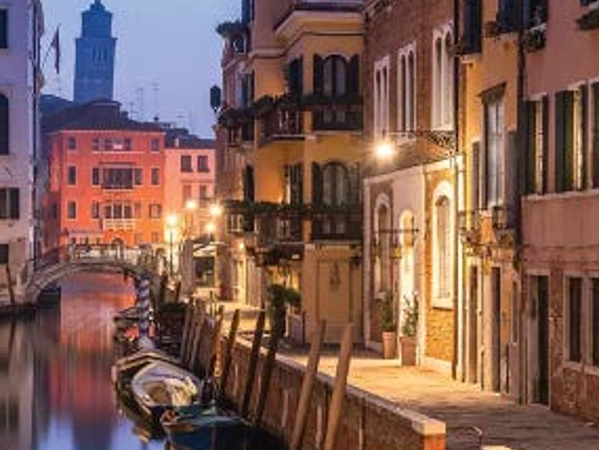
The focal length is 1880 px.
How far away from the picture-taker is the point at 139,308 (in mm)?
51766

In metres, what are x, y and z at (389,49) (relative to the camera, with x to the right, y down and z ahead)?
(1.53, -2.98, 32.46)

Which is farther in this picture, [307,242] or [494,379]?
[307,242]

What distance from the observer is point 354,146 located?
35.9m

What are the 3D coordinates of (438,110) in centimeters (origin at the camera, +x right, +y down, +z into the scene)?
(207, -172, 2867)

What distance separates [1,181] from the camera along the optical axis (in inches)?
2280

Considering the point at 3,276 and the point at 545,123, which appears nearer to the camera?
the point at 545,123

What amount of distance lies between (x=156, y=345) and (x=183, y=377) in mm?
11794

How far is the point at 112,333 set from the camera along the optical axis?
53215mm

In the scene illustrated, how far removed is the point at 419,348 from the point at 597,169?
920 cm

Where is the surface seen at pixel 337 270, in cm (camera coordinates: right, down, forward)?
(71, 86, 3563)

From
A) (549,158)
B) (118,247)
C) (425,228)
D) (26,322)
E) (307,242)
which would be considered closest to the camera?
(549,158)

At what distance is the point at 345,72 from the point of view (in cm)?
3592

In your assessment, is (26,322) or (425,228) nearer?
(425,228)

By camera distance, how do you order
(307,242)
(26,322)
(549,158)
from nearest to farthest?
(549,158) < (307,242) < (26,322)

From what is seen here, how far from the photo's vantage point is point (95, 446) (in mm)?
28429

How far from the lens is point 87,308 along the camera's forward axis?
2647 inches

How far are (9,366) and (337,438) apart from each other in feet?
71.2

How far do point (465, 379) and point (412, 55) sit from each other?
6549 millimetres

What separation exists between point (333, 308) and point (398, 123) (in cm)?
501

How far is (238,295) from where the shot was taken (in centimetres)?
5180

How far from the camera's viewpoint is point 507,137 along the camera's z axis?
942 inches

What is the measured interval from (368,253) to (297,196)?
3.78 meters
